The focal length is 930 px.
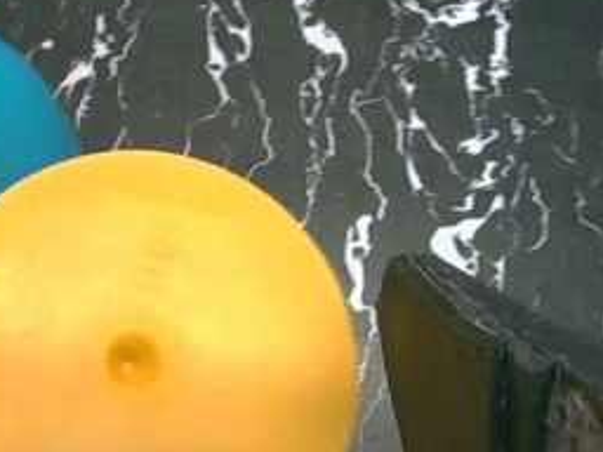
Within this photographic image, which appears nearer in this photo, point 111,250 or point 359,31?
point 111,250

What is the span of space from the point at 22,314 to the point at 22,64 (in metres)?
0.135

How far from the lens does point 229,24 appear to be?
525 mm

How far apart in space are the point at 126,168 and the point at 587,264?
0.410 m

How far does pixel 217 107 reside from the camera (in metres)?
0.515

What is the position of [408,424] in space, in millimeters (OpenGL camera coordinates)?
(15, -29, -141)

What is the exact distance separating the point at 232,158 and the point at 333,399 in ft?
1.193

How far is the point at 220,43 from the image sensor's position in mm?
522

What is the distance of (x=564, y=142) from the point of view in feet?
1.763

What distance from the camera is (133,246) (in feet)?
0.512

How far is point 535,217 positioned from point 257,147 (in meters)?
0.155

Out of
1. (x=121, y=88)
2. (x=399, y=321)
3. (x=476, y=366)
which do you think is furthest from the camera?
(x=121, y=88)

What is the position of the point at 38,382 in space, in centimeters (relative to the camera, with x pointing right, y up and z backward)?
(-4.3, -2.6, -14.8)

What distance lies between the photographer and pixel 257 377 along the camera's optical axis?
15.4 centimetres

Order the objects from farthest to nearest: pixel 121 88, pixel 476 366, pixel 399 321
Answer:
1. pixel 121 88
2. pixel 399 321
3. pixel 476 366

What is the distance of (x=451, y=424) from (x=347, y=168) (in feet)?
1.314

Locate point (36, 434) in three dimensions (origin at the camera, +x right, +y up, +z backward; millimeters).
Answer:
(-42, -33, -146)

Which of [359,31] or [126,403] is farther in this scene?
[359,31]

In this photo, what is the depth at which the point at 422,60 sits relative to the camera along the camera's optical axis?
1.758ft

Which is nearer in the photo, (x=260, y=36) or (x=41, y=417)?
(x=41, y=417)

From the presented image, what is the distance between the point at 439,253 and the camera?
516mm

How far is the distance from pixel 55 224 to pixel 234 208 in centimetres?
3.1

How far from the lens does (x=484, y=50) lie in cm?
54.1
